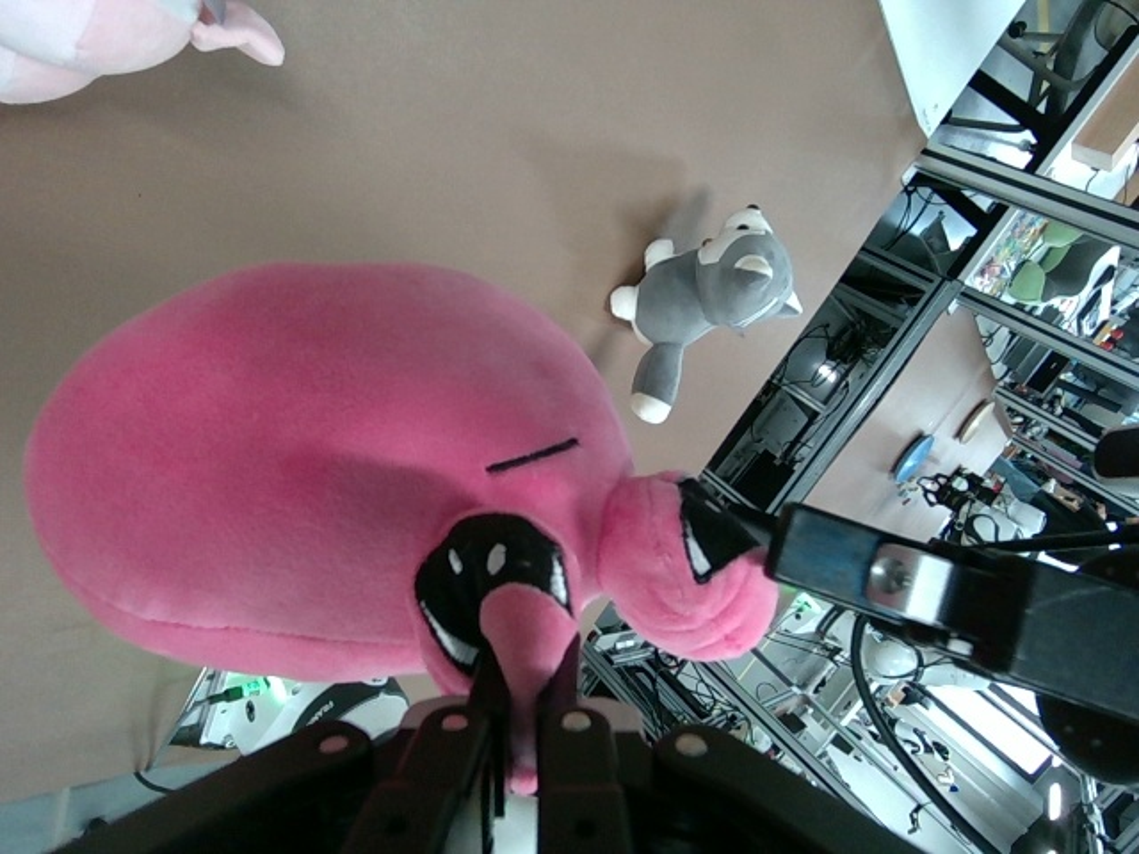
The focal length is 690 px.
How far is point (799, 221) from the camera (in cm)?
101.0
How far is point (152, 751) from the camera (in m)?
0.742
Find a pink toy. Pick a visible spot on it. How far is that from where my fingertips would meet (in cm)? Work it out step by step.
Where the fingertips would meet: pixel (531, 695), depth ≈ 16.4 cm
Pink toy: pixel (314, 472), depth ≈ 18.5 cm
Ahead = object depth − fingertip depth = 18.5 − 16.4 = 2.1 cm
Right of the fingertips ≈ -6.0 cm
Down from the fingertips ≈ -5.2 cm
Distance = √(ahead² + right² + down²) = √(2.1² + (-6.0)² + (-5.2)²) = 8.2 cm
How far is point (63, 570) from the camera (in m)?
0.177
